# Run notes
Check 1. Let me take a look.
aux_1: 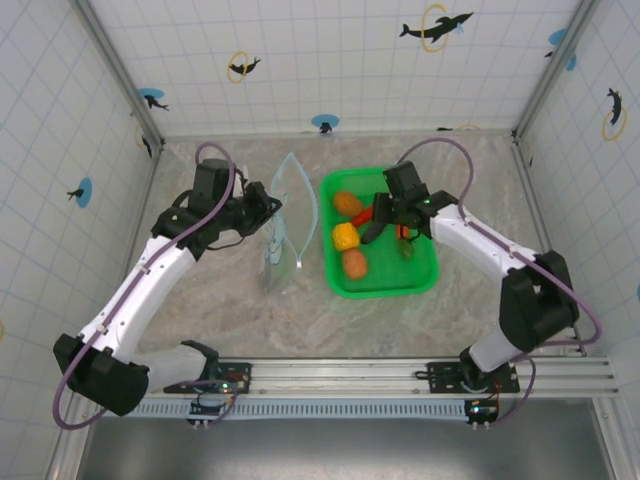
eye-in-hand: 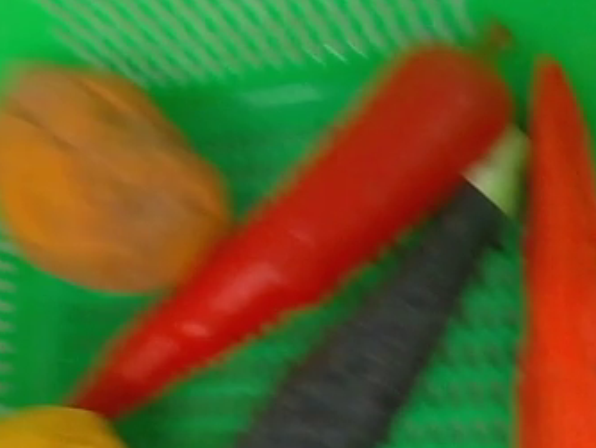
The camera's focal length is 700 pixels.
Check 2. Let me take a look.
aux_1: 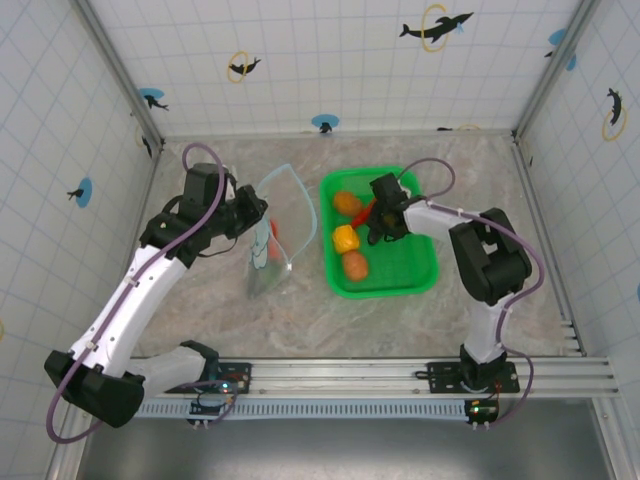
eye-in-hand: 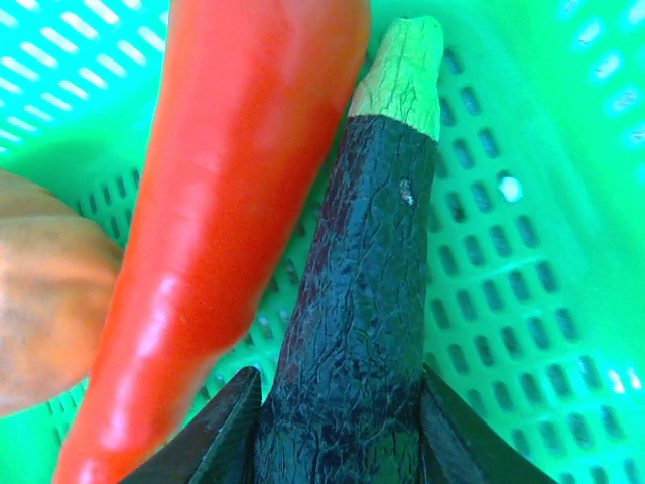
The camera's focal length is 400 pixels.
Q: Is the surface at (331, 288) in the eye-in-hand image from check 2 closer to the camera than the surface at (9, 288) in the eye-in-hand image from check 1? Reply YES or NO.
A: YES
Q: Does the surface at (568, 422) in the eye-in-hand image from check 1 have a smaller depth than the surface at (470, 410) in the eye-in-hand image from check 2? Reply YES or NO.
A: NO
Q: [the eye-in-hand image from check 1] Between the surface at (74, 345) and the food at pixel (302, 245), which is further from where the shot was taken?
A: the surface at (74, 345)
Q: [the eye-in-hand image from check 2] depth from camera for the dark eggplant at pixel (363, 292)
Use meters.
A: 0.076 m
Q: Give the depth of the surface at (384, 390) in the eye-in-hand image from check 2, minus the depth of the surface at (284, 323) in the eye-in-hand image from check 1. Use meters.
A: -0.164 m
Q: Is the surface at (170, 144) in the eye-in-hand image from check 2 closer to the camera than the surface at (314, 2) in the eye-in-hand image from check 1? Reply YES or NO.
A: YES
